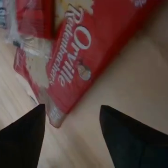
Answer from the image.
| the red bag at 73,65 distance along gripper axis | 3 centimeters |
